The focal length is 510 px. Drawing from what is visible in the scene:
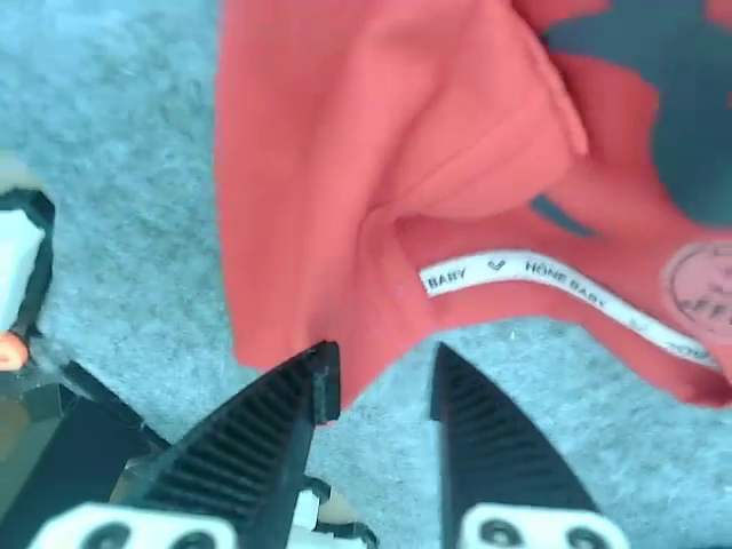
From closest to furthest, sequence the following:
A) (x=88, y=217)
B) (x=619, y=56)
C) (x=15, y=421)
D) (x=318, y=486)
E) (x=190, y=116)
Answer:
(x=619, y=56), (x=190, y=116), (x=88, y=217), (x=15, y=421), (x=318, y=486)

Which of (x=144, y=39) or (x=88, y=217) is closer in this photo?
(x=144, y=39)

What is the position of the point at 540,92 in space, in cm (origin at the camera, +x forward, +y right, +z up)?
(11.6, 3.6, 4.1)

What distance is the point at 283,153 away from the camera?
138 millimetres

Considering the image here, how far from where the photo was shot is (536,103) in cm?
11.7

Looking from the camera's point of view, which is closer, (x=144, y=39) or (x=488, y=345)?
(x=144, y=39)

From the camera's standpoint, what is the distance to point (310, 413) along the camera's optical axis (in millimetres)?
116

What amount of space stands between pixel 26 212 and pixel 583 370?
19.3 centimetres

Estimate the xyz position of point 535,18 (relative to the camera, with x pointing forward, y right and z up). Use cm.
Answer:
(11.2, 3.4, 5.6)

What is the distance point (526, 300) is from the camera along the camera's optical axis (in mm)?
165

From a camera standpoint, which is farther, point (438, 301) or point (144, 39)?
point (438, 301)

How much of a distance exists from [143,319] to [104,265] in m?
0.025

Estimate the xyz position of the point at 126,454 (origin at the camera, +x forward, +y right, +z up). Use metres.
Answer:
(0.225, -0.109, -0.078)

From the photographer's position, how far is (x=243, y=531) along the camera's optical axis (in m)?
0.078

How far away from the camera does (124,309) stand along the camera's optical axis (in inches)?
7.22

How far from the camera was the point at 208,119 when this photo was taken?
0.445 ft

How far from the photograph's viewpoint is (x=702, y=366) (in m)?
0.147

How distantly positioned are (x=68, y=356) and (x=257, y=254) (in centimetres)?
10.1

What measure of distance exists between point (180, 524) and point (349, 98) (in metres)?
0.093

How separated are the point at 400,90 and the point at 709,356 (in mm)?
110

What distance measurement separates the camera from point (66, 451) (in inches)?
7.95

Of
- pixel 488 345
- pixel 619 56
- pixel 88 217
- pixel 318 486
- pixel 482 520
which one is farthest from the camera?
pixel 318 486

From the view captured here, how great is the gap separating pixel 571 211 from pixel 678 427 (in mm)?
128
